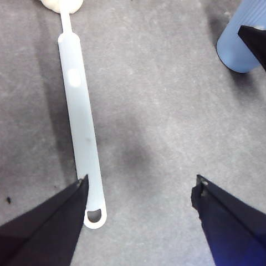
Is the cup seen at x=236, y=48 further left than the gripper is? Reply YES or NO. NO
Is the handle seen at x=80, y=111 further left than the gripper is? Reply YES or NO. YES
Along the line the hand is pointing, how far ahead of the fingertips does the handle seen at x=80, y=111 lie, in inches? 3.6 inches
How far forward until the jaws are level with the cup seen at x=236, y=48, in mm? 186 millimeters
